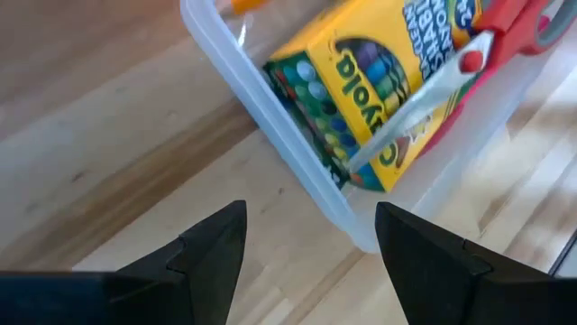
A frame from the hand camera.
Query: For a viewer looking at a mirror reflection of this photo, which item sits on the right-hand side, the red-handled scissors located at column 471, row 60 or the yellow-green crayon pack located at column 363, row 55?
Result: The yellow-green crayon pack.
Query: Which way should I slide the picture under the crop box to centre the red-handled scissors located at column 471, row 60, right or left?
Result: Left.
